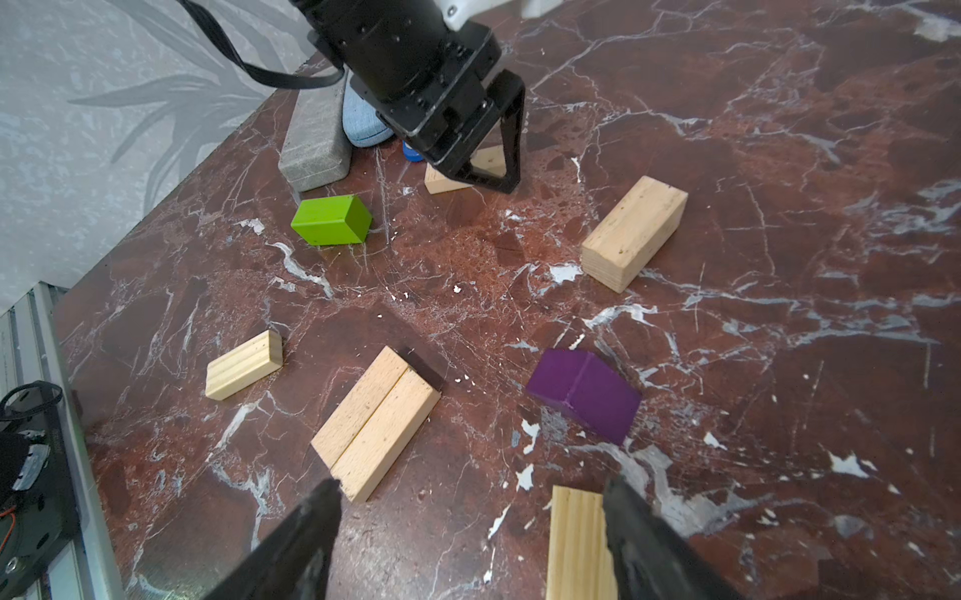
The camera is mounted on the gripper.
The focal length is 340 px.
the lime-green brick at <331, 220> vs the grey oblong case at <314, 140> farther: The grey oblong case
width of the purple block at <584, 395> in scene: 3.2 cm
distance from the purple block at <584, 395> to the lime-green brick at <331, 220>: 24.0 cm
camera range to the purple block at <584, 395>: 17.2 cm
